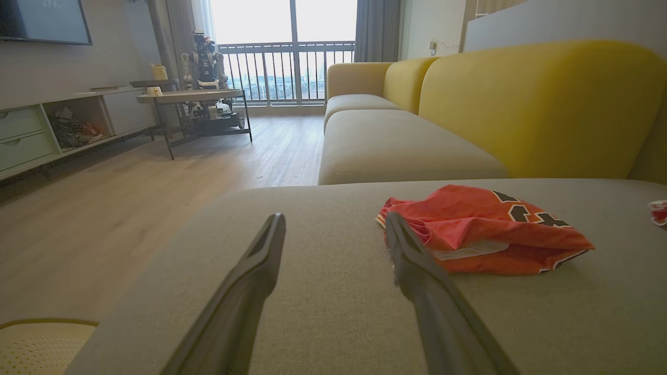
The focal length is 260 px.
**Find the depth of the point at (343, 100).**
2.21 metres

**Can you tell how far the point at (421, 25) is from the camera?**
2.44 metres

**Camera distance of the point at (141, 106)?**
2.27 metres

**Of the point at (81, 30) and the point at (261, 97), which has the smaller depth?**
the point at (81, 30)

**How far into the scene is the point at (231, 177), counting from the camera?**
1.59 metres

